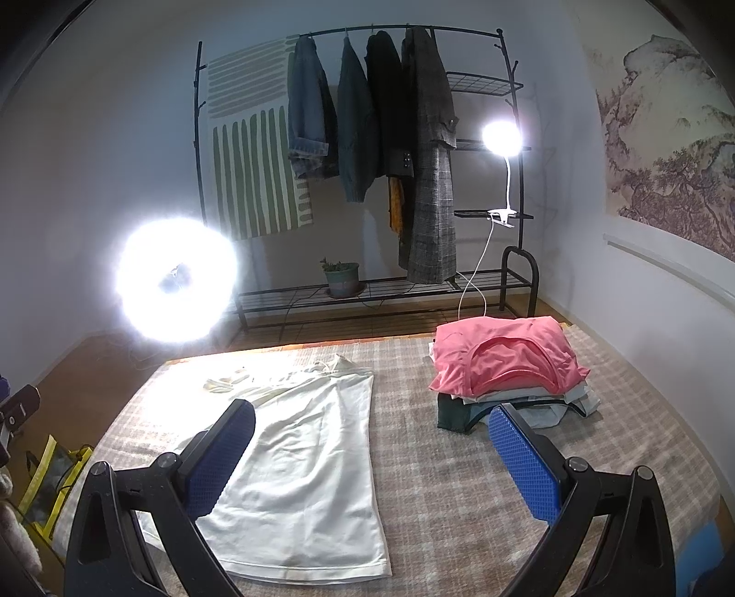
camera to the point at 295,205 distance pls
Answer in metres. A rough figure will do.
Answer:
1.06 m.
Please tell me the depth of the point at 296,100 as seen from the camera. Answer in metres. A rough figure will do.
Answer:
0.70 m.
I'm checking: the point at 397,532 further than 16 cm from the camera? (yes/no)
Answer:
Yes.
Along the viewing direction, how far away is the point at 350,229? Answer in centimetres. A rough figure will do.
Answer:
151 cm.
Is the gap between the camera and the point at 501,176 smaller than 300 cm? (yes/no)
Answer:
Yes.
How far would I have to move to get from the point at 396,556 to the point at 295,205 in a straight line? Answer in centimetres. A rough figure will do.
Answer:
115 cm.
